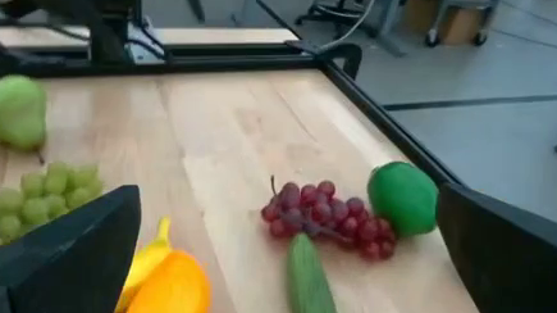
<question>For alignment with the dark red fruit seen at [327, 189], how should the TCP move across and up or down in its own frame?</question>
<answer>right by 6.9 cm, down by 14.7 cm</answer>
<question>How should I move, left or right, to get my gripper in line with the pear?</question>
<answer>left</answer>
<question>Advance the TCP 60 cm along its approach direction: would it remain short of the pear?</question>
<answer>no</answer>
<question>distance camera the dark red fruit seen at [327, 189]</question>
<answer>41.6 cm</answer>
